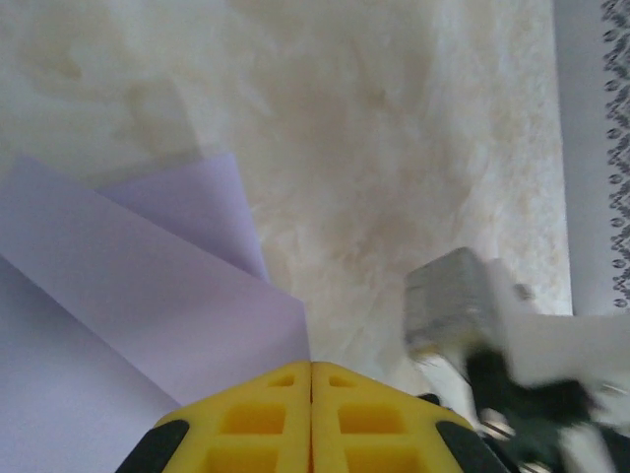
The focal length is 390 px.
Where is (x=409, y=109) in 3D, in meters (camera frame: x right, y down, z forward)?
(0.060, -0.078, 0.231)

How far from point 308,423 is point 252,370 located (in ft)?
0.273

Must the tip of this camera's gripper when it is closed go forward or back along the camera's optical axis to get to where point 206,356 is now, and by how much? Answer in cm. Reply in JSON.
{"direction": "forward", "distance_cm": 3.8}

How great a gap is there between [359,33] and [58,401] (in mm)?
201

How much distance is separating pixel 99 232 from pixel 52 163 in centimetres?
2.3

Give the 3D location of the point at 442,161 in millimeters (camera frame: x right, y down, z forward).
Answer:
(90, -53, 261)

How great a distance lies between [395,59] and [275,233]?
133 millimetres

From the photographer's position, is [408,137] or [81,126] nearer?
[81,126]

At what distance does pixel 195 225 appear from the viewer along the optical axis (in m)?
0.135

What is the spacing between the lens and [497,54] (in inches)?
12.99

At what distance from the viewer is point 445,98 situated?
0.264 meters

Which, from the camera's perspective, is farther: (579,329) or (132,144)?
(132,144)

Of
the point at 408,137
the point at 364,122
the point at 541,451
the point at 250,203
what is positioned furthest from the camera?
the point at 408,137

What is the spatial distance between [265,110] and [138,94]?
0.166ft

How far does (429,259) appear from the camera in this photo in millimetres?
250

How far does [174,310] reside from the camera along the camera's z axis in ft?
0.397

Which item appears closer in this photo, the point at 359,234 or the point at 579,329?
the point at 579,329

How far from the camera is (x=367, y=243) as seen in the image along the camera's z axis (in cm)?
20.4

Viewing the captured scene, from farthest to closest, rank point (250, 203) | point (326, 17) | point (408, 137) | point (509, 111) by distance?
1. point (509, 111)
2. point (408, 137)
3. point (326, 17)
4. point (250, 203)

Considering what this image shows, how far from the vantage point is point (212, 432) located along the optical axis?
6.2cm

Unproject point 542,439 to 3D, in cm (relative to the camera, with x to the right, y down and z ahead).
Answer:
(5.7, 4.8, 9.2)

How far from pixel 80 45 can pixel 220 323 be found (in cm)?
9.4

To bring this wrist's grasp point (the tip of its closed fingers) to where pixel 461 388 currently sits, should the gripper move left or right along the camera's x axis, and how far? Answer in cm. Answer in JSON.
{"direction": "right", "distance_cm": 3.8}

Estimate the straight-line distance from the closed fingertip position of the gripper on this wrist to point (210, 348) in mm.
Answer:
52

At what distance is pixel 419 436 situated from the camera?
60 millimetres

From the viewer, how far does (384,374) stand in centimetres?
21.6

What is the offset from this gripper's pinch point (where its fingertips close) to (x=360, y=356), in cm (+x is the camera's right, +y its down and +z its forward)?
(2.6, 2.6, 10.7)
